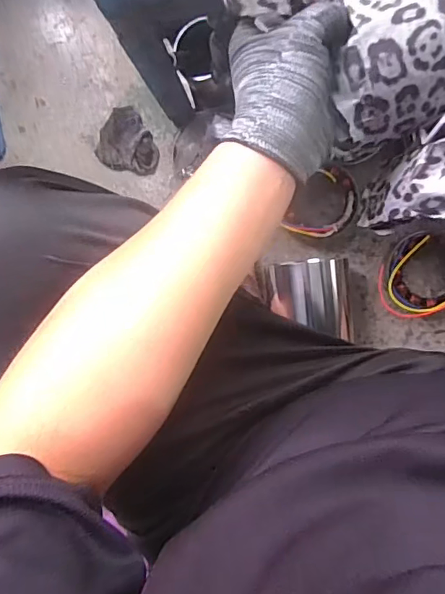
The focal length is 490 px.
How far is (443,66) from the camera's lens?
33.8 cm

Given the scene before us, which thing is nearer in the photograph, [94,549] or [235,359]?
[94,549]

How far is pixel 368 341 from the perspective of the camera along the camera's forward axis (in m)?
0.791

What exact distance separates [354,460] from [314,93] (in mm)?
222

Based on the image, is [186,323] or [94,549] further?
[186,323]

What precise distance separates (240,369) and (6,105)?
0.647 m

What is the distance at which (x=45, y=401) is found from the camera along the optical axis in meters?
0.270

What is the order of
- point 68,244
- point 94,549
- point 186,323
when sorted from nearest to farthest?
point 94,549
point 186,323
point 68,244

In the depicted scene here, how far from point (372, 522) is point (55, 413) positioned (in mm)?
180

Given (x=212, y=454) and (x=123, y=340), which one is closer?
(x=123, y=340)

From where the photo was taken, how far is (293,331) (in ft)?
1.484

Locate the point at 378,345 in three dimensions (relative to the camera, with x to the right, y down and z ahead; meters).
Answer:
(0.244, 0.076, 0.787)

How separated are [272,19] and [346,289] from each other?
442 millimetres

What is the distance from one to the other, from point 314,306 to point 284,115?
1.388 ft

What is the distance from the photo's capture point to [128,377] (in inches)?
11.01

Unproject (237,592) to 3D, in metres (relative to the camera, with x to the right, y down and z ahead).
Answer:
(0.007, 0.134, 0.227)

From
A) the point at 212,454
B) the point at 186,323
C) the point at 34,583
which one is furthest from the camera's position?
the point at 212,454

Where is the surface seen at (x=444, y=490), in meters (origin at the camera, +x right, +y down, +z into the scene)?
(0.120, 0.105, 0.274)

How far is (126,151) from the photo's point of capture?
777 millimetres

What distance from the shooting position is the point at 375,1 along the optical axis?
13.06 inches

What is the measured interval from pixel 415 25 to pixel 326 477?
291 mm

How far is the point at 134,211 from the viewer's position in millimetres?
380

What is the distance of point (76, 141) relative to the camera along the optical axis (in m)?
0.796
